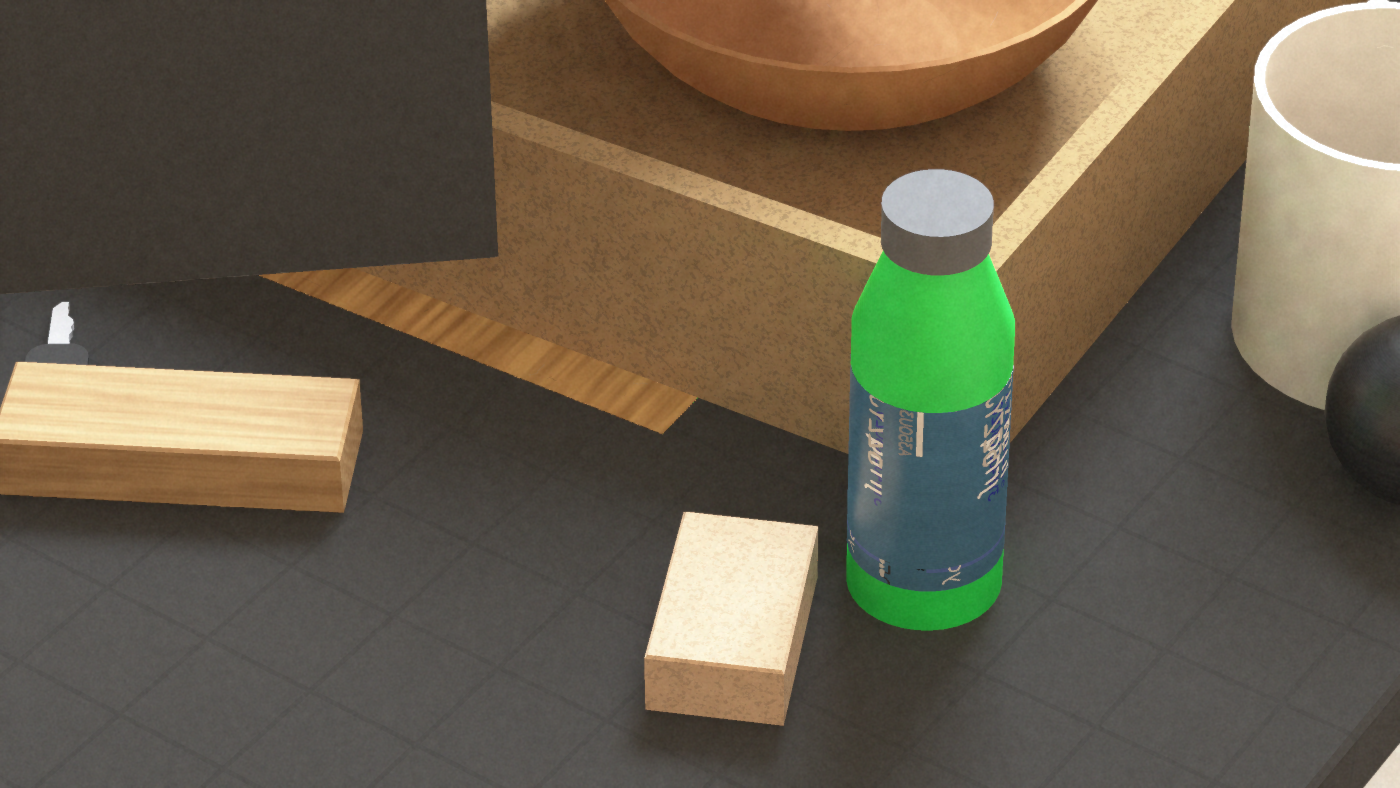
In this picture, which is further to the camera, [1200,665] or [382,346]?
[382,346]

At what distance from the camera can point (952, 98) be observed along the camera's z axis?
133.0cm

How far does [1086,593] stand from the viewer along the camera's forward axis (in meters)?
1.208

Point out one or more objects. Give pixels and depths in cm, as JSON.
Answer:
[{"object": "mug", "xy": [1320, 196], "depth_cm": 122.5}, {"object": "box", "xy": [732, 618], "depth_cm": 117.0}]

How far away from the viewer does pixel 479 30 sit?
1.066 meters

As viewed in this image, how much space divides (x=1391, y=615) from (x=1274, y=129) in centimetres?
14.6

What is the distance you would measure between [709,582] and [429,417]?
0.131m

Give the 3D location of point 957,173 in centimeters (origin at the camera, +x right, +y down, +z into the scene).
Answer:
(6.9, -6.0, 113.8)

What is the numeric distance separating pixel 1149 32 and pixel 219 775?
0.449 meters

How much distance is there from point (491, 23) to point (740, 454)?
23.6cm

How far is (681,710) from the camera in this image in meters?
1.169

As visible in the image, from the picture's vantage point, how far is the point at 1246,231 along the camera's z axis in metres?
1.267

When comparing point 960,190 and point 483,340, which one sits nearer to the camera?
point 960,190

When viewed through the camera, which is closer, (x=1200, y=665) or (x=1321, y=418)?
(x=1200, y=665)

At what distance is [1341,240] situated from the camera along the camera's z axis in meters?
1.230

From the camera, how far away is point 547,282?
1.283m

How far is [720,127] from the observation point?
1379 millimetres

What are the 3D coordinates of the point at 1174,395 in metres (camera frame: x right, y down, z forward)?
(0.144, 0.000, 1.276)
